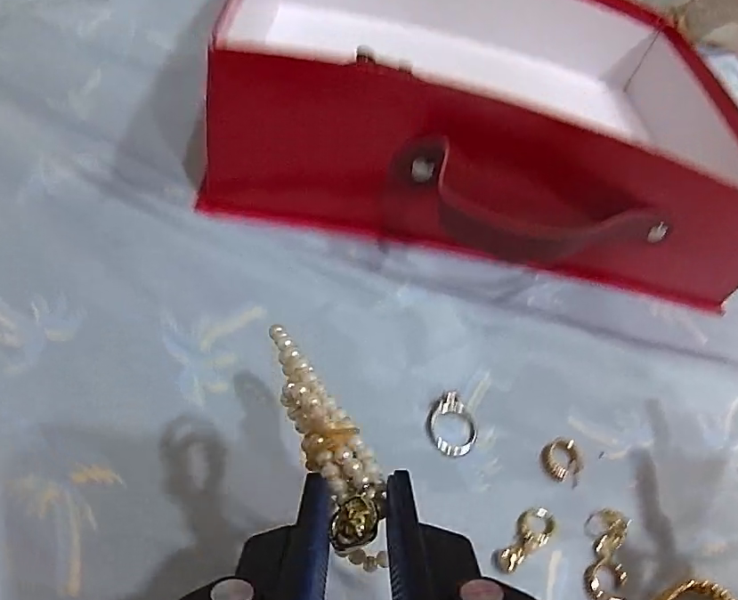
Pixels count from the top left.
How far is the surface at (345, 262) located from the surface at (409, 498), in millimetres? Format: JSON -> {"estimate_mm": 158}
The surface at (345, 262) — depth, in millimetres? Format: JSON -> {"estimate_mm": 252}
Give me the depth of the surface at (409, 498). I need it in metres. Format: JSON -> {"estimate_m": 0.106}
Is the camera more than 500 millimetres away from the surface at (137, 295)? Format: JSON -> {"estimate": false}
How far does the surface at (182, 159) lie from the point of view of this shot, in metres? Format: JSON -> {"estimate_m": 0.275}
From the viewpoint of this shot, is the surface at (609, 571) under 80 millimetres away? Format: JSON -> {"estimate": false}
